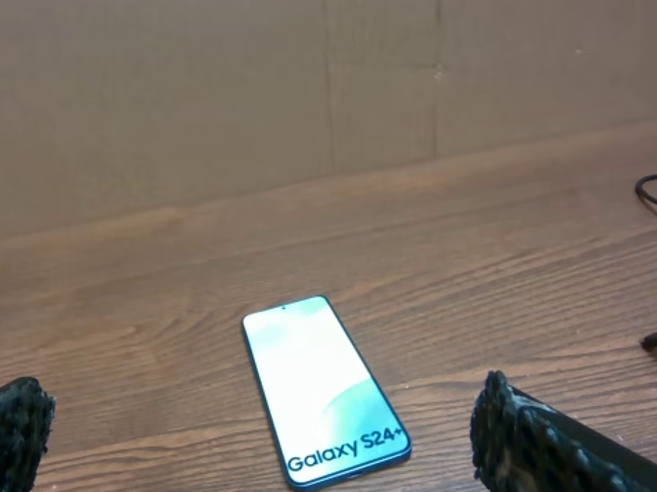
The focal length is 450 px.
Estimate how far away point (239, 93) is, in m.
0.574
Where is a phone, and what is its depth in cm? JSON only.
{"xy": [338, 428], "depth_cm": 27.5}
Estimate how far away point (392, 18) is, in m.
0.556
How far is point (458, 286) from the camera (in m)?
0.390
